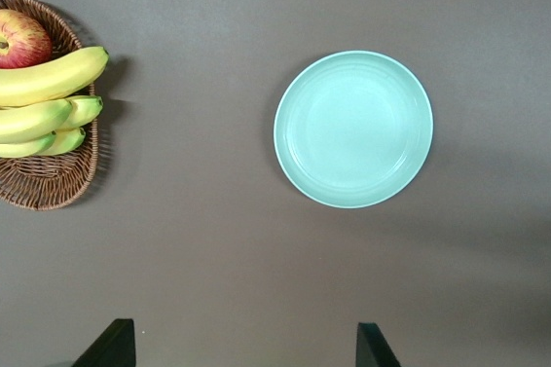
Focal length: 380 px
- Would a ruler show the shallow mint-green plate as wider than 10 centimetres?
A. No
B. Yes
- B
- What distance is the shallow mint-green plate from the camera at?
A. 49.6 centimetres
B. 103.3 centimetres
C. 448.3 centimetres
D. 215.2 centimetres
- A
